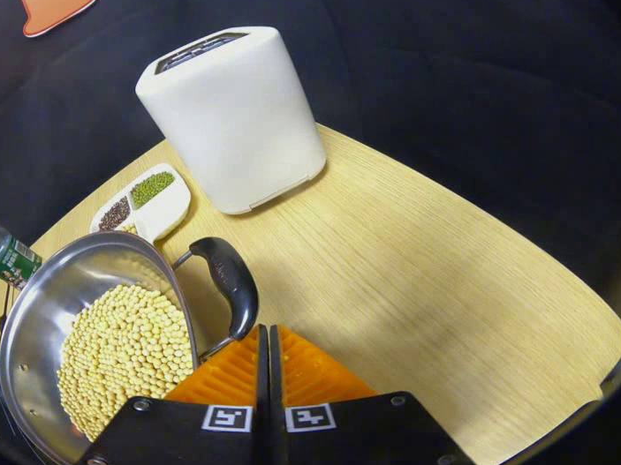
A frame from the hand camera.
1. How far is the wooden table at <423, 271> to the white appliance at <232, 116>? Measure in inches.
6.9
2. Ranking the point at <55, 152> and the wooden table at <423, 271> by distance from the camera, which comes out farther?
point at <55, 152>
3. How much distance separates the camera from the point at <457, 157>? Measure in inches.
22.9
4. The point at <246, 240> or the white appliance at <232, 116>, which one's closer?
white appliance at <232, 116>
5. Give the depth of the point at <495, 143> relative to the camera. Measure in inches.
18.9
